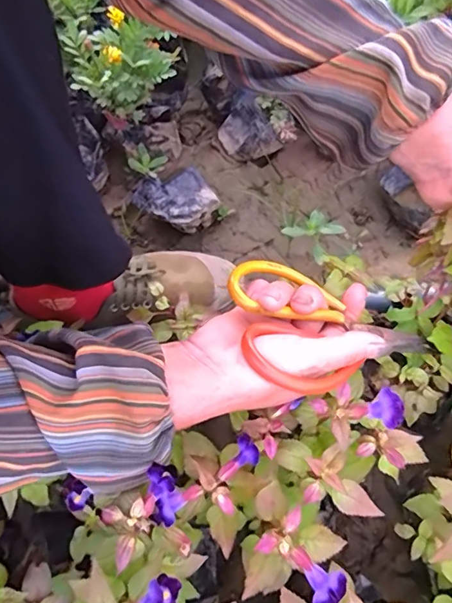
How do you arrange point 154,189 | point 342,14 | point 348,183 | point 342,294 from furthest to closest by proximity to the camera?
point 348,183 > point 154,189 > point 342,294 > point 342,14

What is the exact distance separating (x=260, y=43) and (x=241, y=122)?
0.31 metres

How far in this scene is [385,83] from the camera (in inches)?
10.44

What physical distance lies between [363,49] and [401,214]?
12.24 inches

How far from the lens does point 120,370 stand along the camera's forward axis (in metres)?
0.24

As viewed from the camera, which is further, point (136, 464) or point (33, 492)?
point (33, 492)

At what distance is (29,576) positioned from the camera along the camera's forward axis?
28.3cm

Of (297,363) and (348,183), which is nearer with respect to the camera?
(297,363)

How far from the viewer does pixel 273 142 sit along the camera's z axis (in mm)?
549

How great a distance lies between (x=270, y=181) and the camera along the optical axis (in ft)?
1.91

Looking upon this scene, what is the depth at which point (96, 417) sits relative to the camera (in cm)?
23.1

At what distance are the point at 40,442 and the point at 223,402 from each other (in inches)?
3.81

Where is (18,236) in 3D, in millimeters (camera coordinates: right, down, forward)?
(-133, -42, 294)

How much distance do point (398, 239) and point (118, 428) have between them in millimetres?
446

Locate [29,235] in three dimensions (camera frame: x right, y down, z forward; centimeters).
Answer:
(-12.6, -4.2, 29.4)

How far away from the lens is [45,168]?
261mm

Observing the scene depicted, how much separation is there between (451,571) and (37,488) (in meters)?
0.29

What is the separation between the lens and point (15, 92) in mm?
225

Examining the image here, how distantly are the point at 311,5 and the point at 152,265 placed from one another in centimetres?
27.0

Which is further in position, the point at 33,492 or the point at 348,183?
the point at 348,183

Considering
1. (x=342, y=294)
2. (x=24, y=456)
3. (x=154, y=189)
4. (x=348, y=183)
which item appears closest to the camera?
(x=24, y=456)

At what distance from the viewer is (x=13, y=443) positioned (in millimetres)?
223

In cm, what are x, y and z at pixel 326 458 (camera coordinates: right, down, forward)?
(6.2, 9.7, 28.9)
